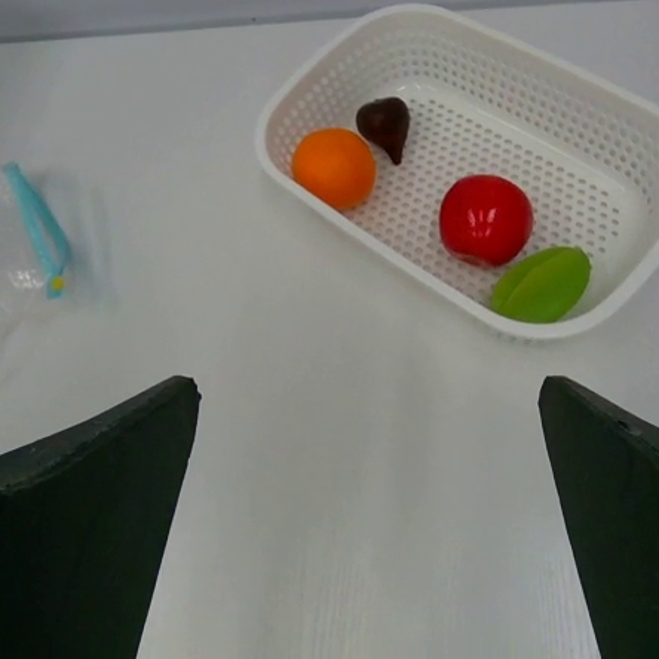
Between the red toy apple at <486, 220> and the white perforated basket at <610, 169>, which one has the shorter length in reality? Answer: the red toy apple
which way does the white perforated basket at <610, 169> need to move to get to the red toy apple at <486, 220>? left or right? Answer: left
